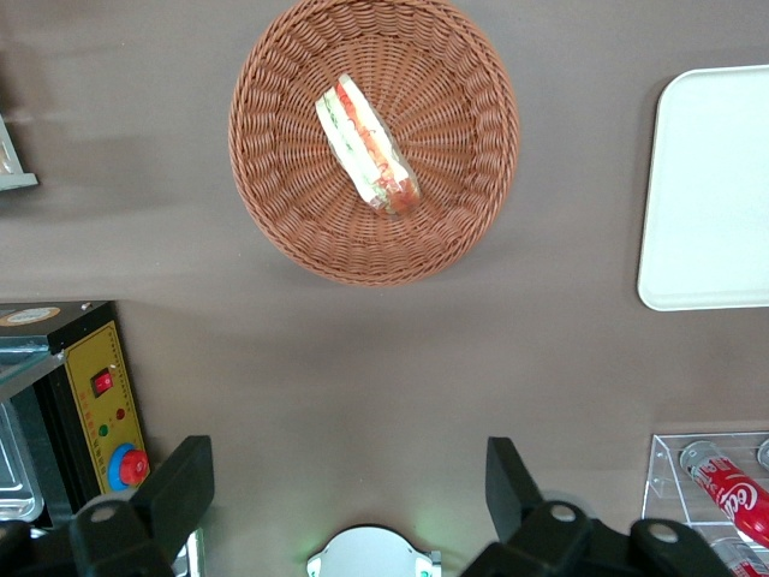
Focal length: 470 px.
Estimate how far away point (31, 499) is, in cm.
51.8
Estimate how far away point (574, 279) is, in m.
0.56
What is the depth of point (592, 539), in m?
0.10
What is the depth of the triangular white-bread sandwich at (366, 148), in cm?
43.7
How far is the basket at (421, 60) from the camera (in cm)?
47.3
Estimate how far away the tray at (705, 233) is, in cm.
52.7
